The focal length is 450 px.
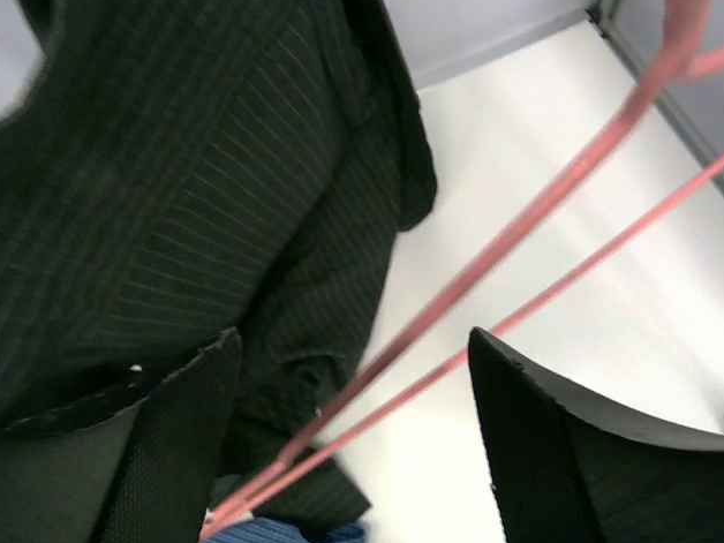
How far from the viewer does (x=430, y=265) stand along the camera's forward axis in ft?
1.71

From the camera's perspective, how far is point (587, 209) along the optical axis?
50.2 cm

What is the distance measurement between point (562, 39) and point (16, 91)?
0.63 metres

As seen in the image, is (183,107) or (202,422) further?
(183,107)

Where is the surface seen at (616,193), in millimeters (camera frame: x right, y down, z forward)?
(284, -88, 500)

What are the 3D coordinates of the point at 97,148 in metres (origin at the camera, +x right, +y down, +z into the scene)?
(-0.128, -0.060, 0.217)

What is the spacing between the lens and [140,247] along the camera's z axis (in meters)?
0.28

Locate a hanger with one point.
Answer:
(513, 241)

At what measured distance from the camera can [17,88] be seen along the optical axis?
448mm

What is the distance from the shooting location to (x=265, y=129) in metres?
0.32

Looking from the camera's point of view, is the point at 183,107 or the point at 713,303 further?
the point at 713,303

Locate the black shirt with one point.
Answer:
(191,167)

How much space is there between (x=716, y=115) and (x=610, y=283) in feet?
0.73

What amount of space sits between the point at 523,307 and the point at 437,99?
0.979 feet

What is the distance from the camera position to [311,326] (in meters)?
0.47

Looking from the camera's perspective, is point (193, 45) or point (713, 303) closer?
point (193, 45)

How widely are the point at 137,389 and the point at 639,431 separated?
0.303ft

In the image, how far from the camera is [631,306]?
45.8cm

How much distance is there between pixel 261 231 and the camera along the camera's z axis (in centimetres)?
38.8
